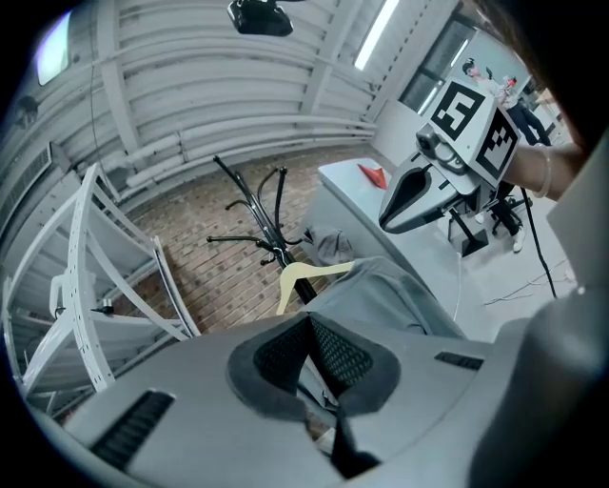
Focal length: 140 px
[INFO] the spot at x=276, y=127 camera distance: 1264mm.
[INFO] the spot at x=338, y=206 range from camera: 568mm.
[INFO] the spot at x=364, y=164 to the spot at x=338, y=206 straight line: 361mm.
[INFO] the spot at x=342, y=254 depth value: 450mm.
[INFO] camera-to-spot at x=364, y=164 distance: 696mm.
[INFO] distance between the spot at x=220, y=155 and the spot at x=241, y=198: 451mm.
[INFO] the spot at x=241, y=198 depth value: 1119mm.
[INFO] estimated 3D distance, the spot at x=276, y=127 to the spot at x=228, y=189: 847mm.
